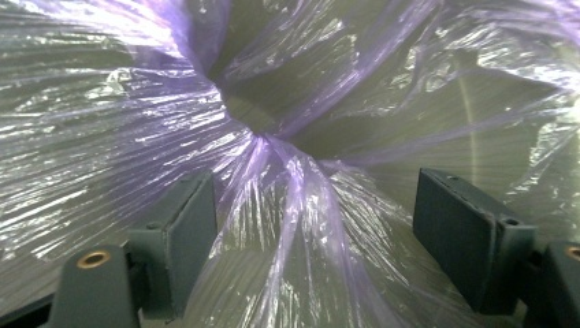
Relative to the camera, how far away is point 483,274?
0.070 m

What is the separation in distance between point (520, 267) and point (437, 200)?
28mm

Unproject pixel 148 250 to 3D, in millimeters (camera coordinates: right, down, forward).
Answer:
(-31, 19, 65)

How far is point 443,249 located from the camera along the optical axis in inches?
3.42

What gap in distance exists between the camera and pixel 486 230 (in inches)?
2.71

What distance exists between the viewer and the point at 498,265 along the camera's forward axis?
67 mm

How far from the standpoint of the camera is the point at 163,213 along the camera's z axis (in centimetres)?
7.2

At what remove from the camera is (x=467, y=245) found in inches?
3.00

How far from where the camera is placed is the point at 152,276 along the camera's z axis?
0.066 meters

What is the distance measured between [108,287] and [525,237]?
86 mm

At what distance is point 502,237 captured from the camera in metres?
0.065

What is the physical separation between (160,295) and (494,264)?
0.250 feet

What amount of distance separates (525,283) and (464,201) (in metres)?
0.022

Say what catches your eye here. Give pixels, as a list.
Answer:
- bag (287,205)

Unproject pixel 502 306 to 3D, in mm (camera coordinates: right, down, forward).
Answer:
(51, 34, 70)
